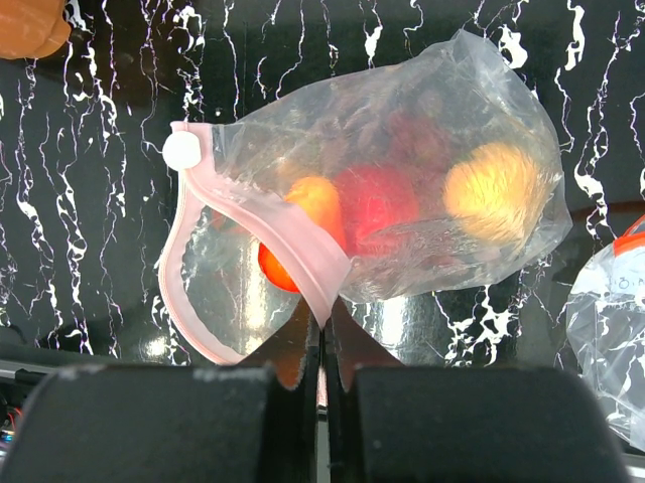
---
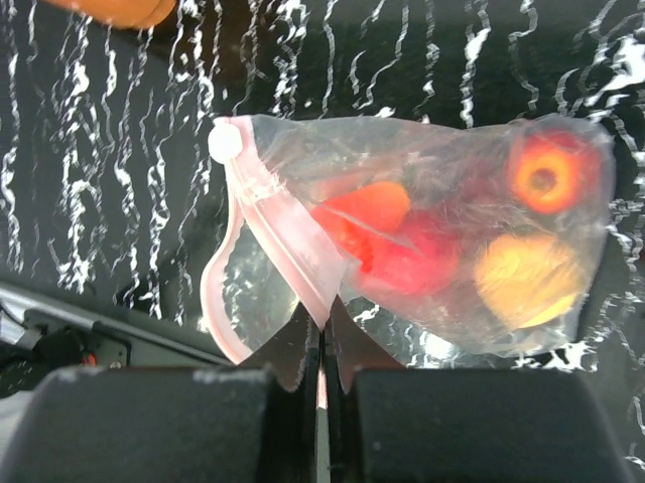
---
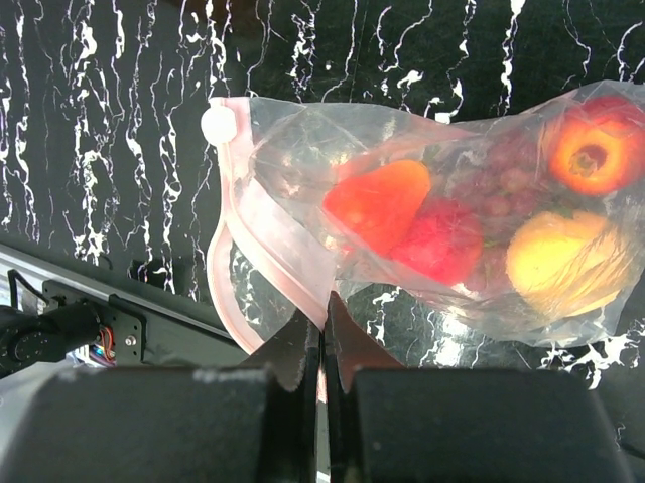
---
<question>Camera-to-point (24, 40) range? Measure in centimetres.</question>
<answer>About 52.2 centimetres.</answer>
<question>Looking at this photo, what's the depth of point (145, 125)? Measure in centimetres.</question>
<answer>About 47.4 centimetres.</answer>
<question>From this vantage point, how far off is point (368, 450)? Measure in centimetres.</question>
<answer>About 3.1 centimetres.</answer>
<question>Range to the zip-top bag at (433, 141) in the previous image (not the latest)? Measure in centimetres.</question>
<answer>About 38.1 centimetres.</answer>
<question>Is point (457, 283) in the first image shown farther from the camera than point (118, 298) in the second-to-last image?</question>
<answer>No.</answer>
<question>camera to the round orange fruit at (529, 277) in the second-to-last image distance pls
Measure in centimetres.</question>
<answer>About 37.1 centimetres.</answer>
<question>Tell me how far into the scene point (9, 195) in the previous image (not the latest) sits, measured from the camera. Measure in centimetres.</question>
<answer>About 58.2 centimetres.</answer>
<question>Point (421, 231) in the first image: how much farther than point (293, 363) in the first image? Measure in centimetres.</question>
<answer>About 27.4 centimetres.</answer>
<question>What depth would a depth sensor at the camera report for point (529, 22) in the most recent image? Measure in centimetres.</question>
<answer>About 31.1 centimetres.</answer>
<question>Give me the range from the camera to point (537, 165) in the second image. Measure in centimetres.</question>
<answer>About 35.2 centimetres.</answer>
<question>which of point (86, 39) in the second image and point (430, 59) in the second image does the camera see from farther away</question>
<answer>Point (86, 39) in the second image.</answer>
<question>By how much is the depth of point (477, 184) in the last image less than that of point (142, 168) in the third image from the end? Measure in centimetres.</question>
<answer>9.1 centimetres.</answer>
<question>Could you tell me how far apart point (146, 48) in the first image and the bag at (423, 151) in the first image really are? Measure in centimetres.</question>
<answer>About 30.7 centimetres.</answer>
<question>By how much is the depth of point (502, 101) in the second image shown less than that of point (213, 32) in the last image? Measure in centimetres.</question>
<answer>5.9 centimetres.</answer>
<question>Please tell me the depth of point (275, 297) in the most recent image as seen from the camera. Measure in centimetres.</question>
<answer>About 45.2 centimetres.</answer>
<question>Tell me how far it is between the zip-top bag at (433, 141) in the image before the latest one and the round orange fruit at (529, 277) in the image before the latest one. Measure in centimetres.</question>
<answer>About 15.8 centimetres.</answer>
